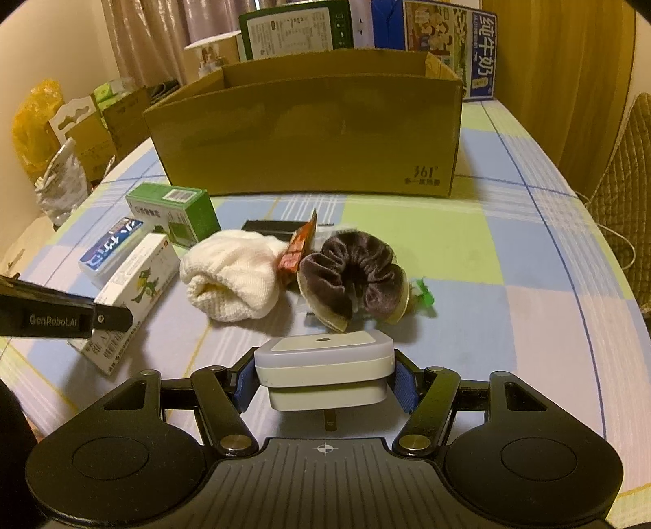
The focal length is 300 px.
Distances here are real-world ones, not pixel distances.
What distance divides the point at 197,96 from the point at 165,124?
0.185ft

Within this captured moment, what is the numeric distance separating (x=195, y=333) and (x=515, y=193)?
1.190ft

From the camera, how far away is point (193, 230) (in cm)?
25.2

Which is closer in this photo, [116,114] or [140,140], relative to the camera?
[116,114]

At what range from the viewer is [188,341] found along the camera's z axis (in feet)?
0.688

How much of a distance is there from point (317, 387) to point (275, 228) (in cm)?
19.4

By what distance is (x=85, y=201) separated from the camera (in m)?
0.419

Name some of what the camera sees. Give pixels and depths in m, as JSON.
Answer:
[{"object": "white plug-in adapter", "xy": [324, 366], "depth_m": 0.102}, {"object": "checked bench", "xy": [509, 261], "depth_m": 0.233}]

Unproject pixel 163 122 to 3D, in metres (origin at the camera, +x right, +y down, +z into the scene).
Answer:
(-0.177, -0.175, 0.268)

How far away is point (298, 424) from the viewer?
0.540 feet

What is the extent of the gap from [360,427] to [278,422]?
0.159ft

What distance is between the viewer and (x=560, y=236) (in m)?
0.246

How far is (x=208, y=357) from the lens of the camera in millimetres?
200

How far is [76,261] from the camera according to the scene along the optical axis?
299 mm

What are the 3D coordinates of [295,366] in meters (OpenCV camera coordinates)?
(-0.010, 0.029, 0.102)

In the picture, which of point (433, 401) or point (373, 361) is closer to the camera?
point (433, 401)

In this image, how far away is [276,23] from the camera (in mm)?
383

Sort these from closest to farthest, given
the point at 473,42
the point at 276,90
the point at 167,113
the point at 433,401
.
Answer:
the point at 433,401 < the point at 276,90 < the point at 167,113 < the point at 473,42
